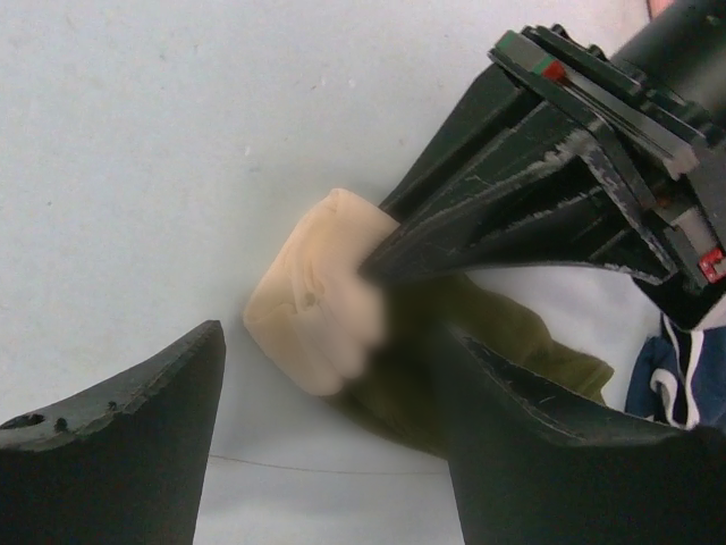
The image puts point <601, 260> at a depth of 18.7 centimeters.
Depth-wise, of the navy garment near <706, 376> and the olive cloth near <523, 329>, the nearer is the olive cloth.
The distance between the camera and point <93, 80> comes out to 13.0 centimeters.
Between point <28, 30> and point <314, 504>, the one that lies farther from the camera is point <314, 504>.
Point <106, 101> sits 13.3 centimeters from the camera.
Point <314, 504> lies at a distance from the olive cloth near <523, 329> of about 12.8 centimeters.
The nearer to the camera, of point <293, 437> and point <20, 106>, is point <20, 106>.
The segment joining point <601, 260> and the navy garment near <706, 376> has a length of 23.9 centimeters.
